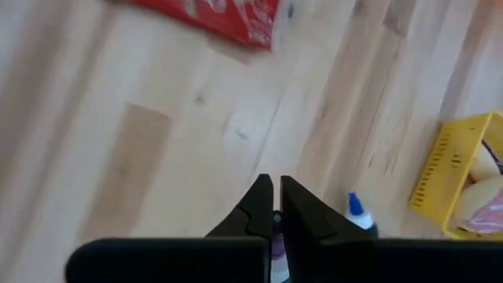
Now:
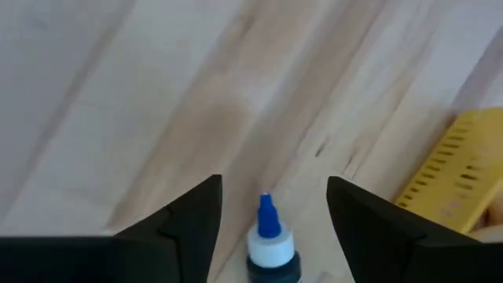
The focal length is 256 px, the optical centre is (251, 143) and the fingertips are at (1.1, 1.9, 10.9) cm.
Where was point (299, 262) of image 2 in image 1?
[375, 226]
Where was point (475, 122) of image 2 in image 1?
[453, 128]
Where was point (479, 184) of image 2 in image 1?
[461, 164]
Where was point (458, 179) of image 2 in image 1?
[450, 163]
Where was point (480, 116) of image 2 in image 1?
[455, 124]
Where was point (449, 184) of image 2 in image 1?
[446, 167]
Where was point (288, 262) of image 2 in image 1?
[371, 226]
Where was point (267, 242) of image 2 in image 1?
[359, 217]
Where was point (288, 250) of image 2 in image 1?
[369, 220]
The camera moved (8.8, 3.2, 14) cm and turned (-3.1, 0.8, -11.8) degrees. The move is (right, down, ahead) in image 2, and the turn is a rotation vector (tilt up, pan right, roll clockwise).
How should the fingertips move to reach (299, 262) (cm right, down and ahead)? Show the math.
Match in image 1: (375, 226)
Lens distortion: small
Corrected for the turn = (375, 226) rotated by (3.1, -0.8, 11.8) degrees = (351, 233)
Shift in x = 351 − 299 = 52 px
Pixels from centre = 351 − 251 = 100 px
Depth = (focal length × move right − pixels from centre × move ahead) / shift = (256 × 8.8 − 100 × 14) / 52 = (2252.8 − 1400) / 52 = 852.8 / 52 = 16.4 cm
Right of the camera = (x − centre x) × depth / focal length = (299 − 251) × 16.4 / 256 = 3.1 cm
Down from the camera = (y − centre y) × depth / focal length = (262 − 143) × 16.4 / 256 = 7.6 cm
Offset = (right, down, depth) − fingertips = (3.1, 7.6, 16.4) − (1.1, 1.9, 10.9) = (2.0, 5.7, 5.5) cm
Between the fingers? no
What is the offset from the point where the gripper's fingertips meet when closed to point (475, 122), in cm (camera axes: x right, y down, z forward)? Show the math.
Match in image 1: (453, 128)
Lens distortion: small
Corrected for the turn = (453, 128) rotated by (3.1, -0.8, 11.8) degrees = (448, 155)
Shift in y = 155 − 122 = 33 px
Pixels from centre = 155 − 143 = 12 px
Depth = (focal length × move down − pixels from centre × move ahead) / shift = (256 × 3.2 − 12 × 14) / 33 = (819.2 − 168) / 33 = 651.2 / 33 = 19.7 cm
Right of the camera ≈ 17.5 cm
Down from the camera ≈ -1.7 cm
Offset = (right, down, depth) − fingertips = (17.5, -1.7, 19.7) − (1.1, 1.9, 10.9) = (16.4, -3.6, 8.8) cm
Between the fingers? no
